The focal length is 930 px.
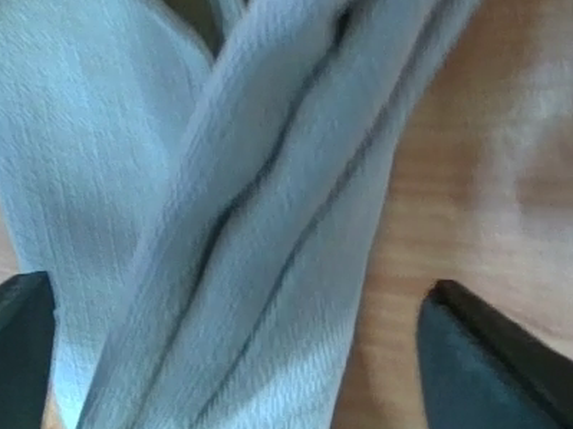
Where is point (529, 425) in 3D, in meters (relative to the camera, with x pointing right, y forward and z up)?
(0.024, 0.093, -0.021)

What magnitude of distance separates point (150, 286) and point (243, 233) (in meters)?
0.018

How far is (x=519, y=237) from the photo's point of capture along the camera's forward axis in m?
0.163

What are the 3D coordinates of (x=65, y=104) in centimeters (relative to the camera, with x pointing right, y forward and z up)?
(-4.4, 17.9, 2.2)

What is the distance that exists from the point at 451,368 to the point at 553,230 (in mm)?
43

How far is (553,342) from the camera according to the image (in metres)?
0.173

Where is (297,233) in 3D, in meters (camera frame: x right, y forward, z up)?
(0.002, 0.149, -0.003)

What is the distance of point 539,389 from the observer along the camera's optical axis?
97 millimetres

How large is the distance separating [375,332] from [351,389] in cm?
2.3

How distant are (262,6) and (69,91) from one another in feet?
0.212

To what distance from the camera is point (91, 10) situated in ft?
0.545

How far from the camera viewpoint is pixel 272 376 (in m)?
0.165

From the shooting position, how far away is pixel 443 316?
13.0cm

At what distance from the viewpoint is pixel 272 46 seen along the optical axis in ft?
0.417

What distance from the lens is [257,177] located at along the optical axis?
144 millimetres

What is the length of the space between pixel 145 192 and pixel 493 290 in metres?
0.070

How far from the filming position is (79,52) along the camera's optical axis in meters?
0.172
